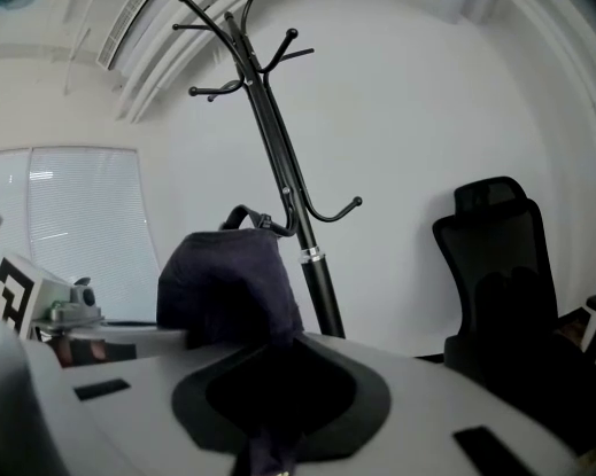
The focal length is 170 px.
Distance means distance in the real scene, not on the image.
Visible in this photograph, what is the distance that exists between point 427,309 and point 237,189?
4.495ft

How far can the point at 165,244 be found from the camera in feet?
4.615

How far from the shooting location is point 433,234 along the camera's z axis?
0.664 m

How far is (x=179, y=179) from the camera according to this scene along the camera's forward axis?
140.6cm

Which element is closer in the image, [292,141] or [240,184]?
[292,141]

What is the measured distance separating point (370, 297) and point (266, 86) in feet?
3.253

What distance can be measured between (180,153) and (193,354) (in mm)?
1900

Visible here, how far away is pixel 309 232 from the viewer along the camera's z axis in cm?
31.1

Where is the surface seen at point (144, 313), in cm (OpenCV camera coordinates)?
(-134.6, 66.5, 111.1)

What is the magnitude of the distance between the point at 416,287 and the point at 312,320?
667 mm

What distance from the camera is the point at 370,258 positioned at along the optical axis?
0.870 m

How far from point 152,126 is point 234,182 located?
155.2 centimetres

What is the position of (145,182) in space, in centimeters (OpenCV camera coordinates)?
(-152.1, -57.9, 133.6)

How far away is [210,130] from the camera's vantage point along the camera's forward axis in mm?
1182

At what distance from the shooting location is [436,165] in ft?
2.200

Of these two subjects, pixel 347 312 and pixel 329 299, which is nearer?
pixel 329 299

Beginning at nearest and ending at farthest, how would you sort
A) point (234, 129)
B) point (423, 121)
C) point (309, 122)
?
point (423, 121)
point (309, 122)
point (234, 129)

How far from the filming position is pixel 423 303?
0.772 metres

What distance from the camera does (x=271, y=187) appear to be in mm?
1041

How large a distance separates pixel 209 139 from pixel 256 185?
648 mm

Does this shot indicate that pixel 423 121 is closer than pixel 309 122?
Yes

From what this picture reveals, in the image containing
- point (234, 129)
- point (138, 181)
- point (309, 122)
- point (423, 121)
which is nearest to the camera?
point (423, 121)

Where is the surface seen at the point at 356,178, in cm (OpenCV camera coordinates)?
(29.6, -30.0, 83.8)
